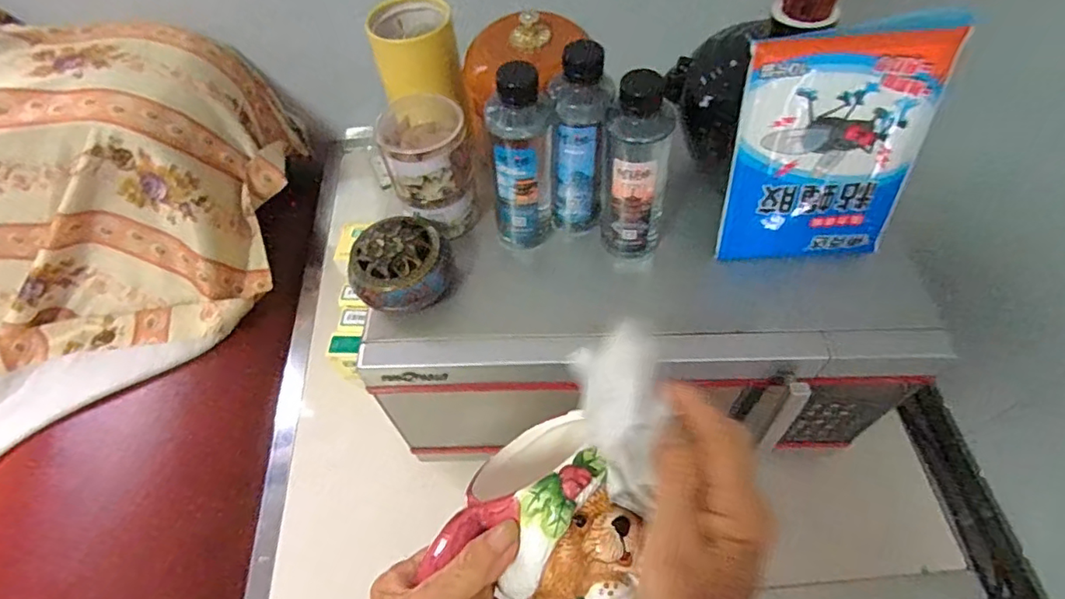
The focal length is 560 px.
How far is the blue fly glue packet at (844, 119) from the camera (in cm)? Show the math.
Endpoints: (717, 258), (971, 17)
Physical size ≈ 28.2 cm
Size in the image = √((971 − 717)² + (258 − 17)²) = 350 px
Distance = focal length × physical size / size in the image = 560 × 28.2 / 350 = 45.1 cm
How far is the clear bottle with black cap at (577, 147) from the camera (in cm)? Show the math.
Endpoints: (582, 38), (581, 232)
Physical size ≈ 16.8 cm
Size in the image = √((582 − 581)² + (232 − 38)²) = 194 px
Distance = focal length × physical size / size in the image = 560 × 16.8 / 194 = 48.5 cm
